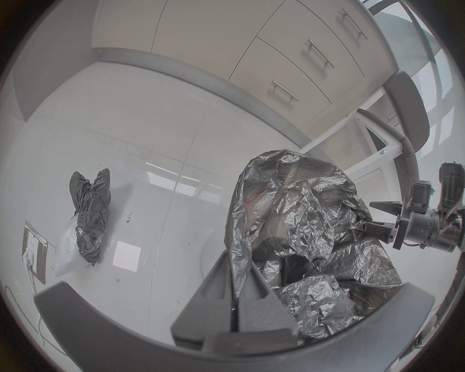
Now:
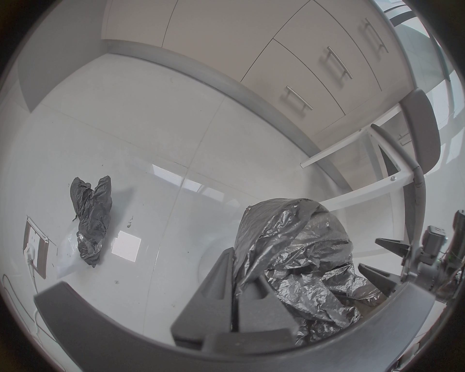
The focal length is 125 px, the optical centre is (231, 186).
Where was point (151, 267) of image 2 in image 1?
[152, 262]
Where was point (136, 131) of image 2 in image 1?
[132, 131]
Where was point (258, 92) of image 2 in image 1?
[245, 89]
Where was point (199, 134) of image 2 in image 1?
[192, 130]
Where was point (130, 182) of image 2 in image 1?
[128, 178]
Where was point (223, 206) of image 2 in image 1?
[220, 196]
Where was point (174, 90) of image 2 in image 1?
[165, 92]
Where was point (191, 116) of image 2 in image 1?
[184, 115]
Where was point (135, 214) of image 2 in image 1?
[134, 209]
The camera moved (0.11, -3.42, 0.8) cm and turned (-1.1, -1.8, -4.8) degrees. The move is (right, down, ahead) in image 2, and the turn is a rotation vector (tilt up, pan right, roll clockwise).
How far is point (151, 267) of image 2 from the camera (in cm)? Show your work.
In image 1: (152, 262)
Lens distortion: too large to triangulate
Depth ≈ 21.0 cm
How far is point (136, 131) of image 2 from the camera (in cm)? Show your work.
In image 1: (132, 131)
Lens distortion: too large to triangulate
Depth ≈ 28.4 cm
